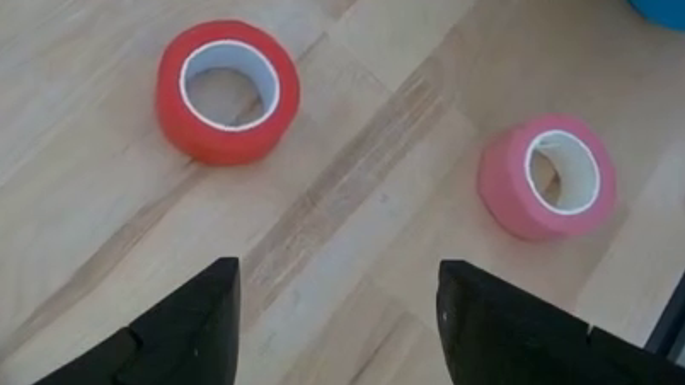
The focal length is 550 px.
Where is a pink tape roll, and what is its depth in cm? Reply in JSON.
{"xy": [558, 137], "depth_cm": 27.4}
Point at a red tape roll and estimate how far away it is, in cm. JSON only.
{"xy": [229, 45], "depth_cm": 24.1}
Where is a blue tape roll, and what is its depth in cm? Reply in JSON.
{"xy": [682, 0], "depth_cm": 31.8}
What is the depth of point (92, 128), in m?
0.240
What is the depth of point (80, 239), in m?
0.228
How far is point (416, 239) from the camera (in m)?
0.266
